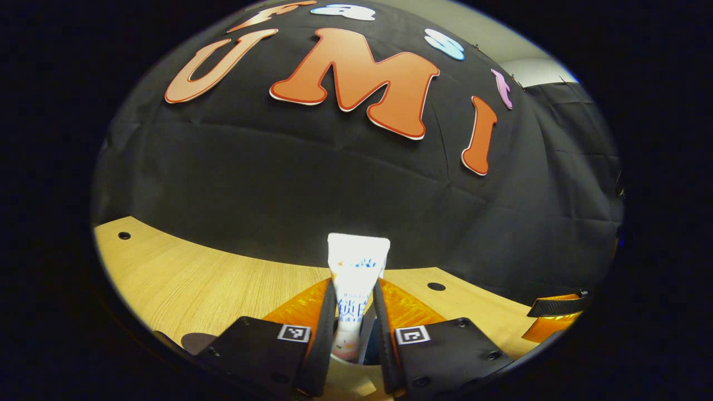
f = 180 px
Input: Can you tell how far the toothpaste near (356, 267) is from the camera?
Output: 4.7 inches
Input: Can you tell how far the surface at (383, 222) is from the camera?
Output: 17.3 inches
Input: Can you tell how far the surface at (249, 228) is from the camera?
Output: 13.8 inches
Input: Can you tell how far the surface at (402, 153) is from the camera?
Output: 15.7 inches
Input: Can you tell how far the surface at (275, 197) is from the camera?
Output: 13.7 inches
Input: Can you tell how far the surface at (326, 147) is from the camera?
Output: 13.6 inches
